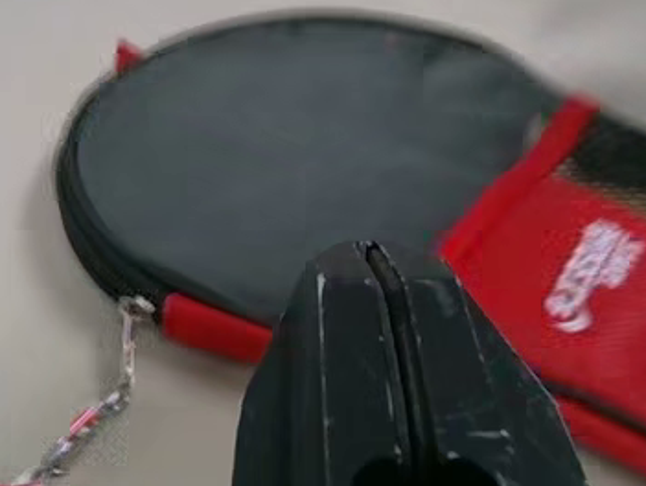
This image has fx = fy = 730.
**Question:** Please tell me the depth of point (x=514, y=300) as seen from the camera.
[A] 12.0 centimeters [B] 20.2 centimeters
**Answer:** B

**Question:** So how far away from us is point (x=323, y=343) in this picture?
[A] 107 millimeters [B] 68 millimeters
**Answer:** B

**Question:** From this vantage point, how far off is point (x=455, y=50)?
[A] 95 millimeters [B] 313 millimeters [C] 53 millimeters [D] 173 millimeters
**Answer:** B

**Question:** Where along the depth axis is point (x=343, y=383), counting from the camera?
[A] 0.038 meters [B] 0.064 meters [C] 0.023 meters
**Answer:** B

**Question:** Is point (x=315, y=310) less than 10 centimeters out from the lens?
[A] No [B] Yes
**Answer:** B

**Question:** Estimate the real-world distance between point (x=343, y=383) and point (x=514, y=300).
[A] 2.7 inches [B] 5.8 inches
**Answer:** B

